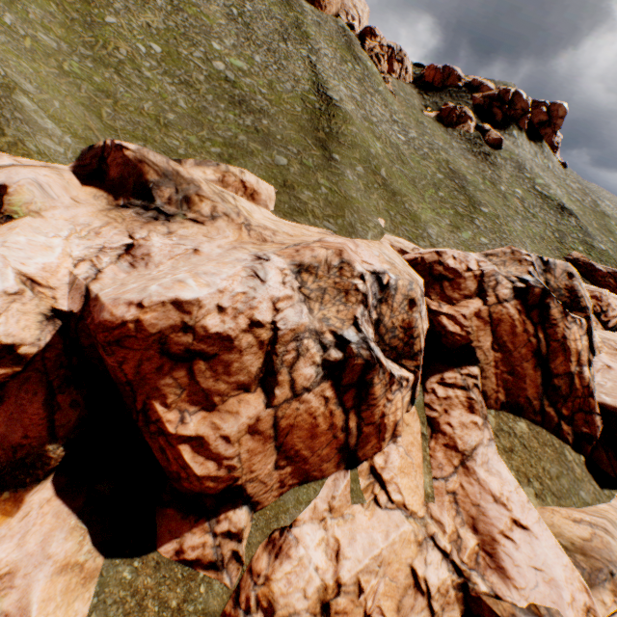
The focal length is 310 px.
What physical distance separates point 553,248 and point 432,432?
127 feet

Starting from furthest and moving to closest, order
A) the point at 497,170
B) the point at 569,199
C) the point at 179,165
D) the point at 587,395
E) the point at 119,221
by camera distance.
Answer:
the point at 569,199 → the point at 497,170 → the point at 587,395 → the point at 179,165 → the point at 119,221

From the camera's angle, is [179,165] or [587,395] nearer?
[179,165]

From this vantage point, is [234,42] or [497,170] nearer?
[234,42]

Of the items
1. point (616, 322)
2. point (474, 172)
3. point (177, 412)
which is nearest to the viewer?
point (177, 412)

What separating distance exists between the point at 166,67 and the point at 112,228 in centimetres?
2179

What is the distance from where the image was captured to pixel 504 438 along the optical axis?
18.6 m

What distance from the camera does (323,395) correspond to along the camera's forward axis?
11812 mm

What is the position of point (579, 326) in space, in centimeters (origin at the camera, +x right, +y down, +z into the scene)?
(1853, 122, 2106)

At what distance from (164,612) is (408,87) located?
7400 cm

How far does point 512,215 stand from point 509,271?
2623 cm

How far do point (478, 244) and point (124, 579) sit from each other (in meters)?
36.8

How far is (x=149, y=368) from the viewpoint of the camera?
31.3 ft

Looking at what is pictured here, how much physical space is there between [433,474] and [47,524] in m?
15.6

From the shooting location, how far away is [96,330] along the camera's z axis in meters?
8.83

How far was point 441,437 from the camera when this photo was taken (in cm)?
1675

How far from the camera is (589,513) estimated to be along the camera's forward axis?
16.4 meters

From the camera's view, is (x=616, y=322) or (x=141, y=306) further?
(x=616, y=322)

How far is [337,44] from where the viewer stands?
150 ft

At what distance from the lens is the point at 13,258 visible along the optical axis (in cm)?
1005

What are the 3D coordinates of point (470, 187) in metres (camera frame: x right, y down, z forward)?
(21.93, -16.34, 41.66)

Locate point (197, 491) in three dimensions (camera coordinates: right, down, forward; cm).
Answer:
(-376, 616, 1041)

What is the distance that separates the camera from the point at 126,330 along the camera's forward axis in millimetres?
8789
